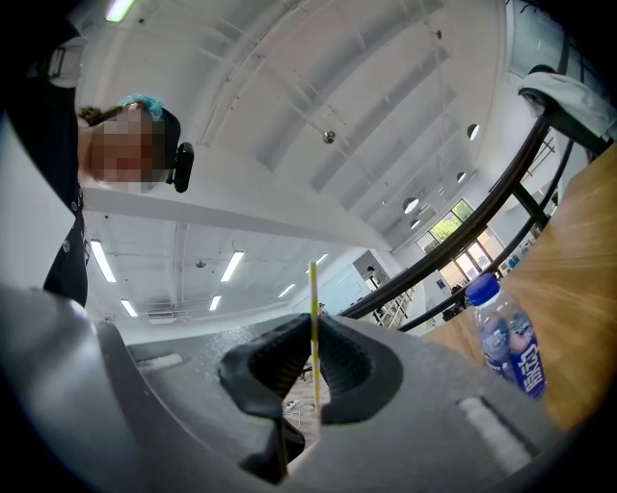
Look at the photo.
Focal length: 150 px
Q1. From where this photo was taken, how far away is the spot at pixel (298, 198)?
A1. Roughly 2.62 m.

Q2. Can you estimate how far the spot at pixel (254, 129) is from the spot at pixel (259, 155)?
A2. Roughly 0.51 m.

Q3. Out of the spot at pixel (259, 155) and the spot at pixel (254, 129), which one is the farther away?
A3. The spot at pixel (259, 155).

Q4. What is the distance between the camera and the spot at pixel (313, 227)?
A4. Roughly 2.25 m.

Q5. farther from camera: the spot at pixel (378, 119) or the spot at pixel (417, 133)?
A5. The spot at pixel (417, 133).

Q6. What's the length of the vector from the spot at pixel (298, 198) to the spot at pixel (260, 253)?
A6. Roughly 2.72 m.

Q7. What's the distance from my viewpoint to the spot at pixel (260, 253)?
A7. Roughly 4.64 m.

